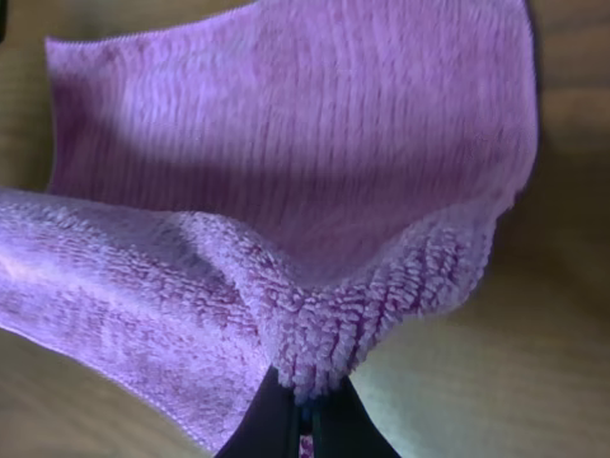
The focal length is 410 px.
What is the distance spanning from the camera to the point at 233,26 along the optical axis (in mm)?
235

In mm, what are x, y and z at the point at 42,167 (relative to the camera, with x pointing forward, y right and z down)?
(310, -201, -47)

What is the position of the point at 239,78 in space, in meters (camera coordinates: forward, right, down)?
(0.230, -0.037, -0.085)

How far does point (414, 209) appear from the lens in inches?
7.10

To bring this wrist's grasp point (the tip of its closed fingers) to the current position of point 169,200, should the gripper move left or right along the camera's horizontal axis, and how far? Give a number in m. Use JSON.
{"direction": "left", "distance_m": 0.078}

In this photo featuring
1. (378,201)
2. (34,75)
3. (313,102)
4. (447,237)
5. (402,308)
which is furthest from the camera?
(34,75)

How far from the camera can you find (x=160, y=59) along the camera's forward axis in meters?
0.256

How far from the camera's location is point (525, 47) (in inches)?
6.79

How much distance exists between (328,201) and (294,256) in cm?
3.1

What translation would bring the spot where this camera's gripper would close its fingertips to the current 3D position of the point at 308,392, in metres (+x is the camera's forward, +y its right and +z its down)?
(-0.022, 0.003, -0.005)

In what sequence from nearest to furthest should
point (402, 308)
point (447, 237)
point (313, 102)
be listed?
1. point (402, 308)
2. point (447, 237)
3. point (313, 102)

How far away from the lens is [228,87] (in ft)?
0.765

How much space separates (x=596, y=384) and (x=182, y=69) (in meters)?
0.254

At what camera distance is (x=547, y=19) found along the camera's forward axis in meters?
0.172

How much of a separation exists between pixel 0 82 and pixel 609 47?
0.444m

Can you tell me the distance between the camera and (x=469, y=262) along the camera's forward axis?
0.123 metres

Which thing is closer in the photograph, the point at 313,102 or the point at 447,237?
the point at 447,237

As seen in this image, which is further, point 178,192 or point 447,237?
point 178,192

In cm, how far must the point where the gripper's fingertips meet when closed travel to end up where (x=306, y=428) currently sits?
3.1

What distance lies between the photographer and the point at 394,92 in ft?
0.633

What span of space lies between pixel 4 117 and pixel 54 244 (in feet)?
0.816

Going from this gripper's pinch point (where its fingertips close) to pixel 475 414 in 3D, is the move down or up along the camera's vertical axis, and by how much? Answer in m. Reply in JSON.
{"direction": "down", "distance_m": 0.037}

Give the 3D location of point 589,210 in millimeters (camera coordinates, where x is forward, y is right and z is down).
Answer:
(155, 106, -7)

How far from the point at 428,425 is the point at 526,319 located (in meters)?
0.057

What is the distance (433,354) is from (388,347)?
0.062 feet

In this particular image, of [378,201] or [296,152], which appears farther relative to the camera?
[296,152]

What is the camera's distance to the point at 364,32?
202 millimetres
